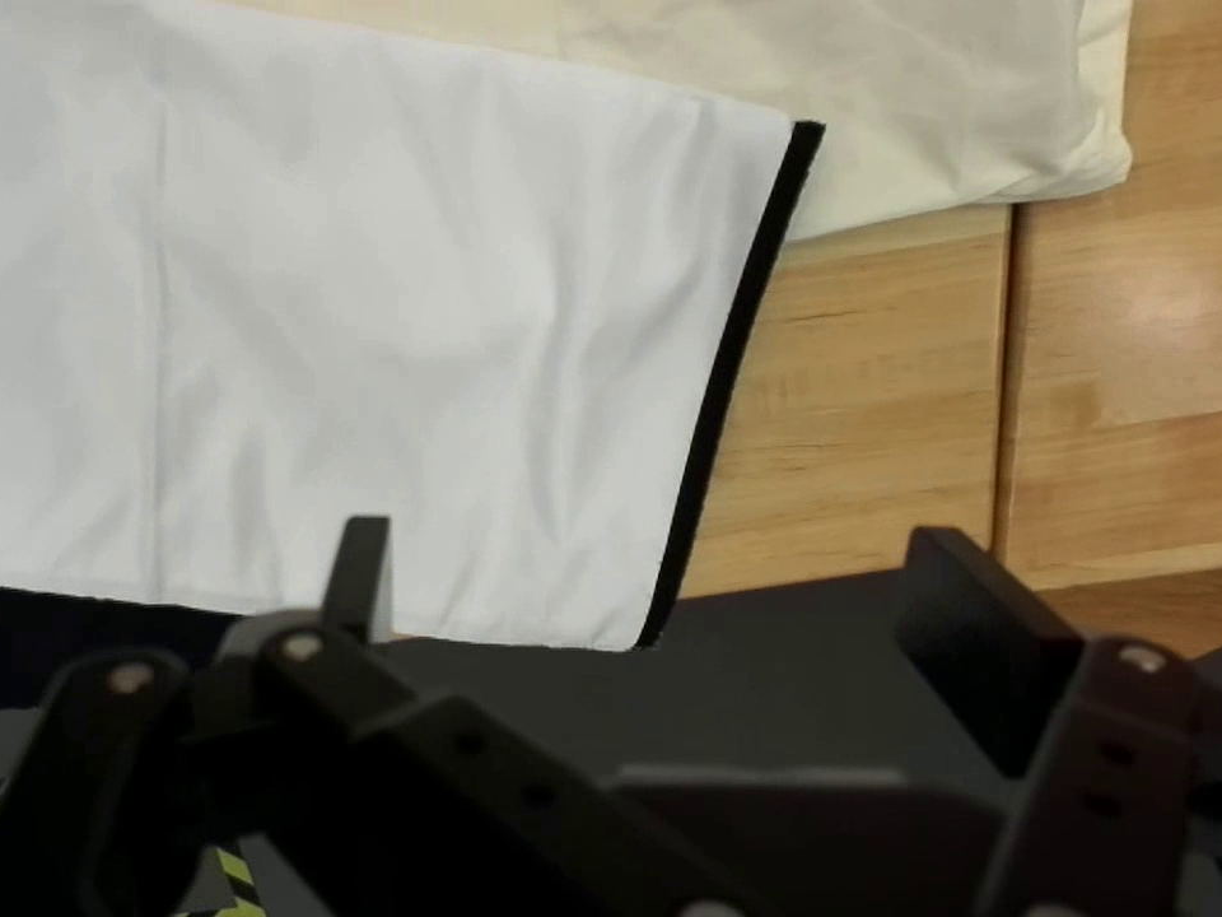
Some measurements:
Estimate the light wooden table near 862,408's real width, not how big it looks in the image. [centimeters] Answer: I'd estimate 13.3cm.
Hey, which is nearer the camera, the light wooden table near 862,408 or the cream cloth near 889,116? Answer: The cream cloth is the nearer one.
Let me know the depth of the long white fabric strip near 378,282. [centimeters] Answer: Close to 43.3cm.
